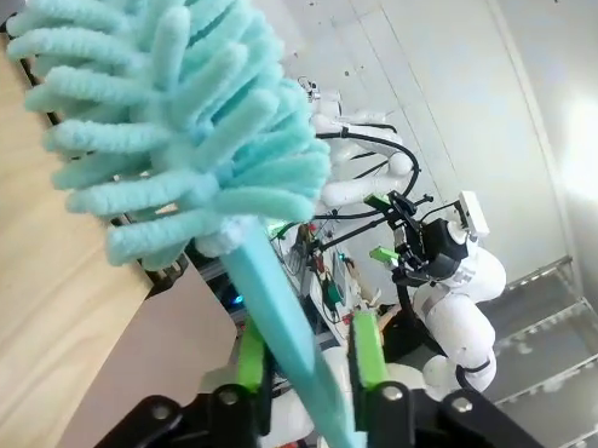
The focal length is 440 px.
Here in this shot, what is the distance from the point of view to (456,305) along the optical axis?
2.355 feet

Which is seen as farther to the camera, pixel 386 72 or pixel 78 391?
pixel 386 72

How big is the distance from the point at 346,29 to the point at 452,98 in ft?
3.168

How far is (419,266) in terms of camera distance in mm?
643

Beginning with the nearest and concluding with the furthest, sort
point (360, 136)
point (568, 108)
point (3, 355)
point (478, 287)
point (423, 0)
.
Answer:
point (3, 355) < point (478, 287) < point (360, 136) < point (568, 108) < point (423, 0)

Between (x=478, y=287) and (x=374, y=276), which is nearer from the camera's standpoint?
(x=478, y=287)

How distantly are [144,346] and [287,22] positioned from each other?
5.510 feet

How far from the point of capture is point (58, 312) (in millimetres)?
192

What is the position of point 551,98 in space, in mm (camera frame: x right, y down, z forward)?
(1837, -924, 2761)

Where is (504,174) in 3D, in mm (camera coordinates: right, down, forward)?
(1714, -414, 3398)

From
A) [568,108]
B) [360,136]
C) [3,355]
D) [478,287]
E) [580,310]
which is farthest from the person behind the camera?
[580,310]

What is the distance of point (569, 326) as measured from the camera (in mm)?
3179

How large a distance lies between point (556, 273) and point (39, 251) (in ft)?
14.523

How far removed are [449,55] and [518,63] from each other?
22.67 inches

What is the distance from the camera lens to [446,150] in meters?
3.346

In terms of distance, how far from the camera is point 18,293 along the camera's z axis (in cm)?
17.3

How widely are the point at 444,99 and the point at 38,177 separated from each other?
3.353 metres

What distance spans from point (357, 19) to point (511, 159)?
5.530 feet

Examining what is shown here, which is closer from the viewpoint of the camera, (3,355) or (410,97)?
(3,355)

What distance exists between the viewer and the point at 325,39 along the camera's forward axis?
3026 mm

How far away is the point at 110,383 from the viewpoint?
0.608 meters

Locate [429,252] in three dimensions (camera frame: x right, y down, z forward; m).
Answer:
(0.198, 0.043, 0.651)

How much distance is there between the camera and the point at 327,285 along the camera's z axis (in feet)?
7.141
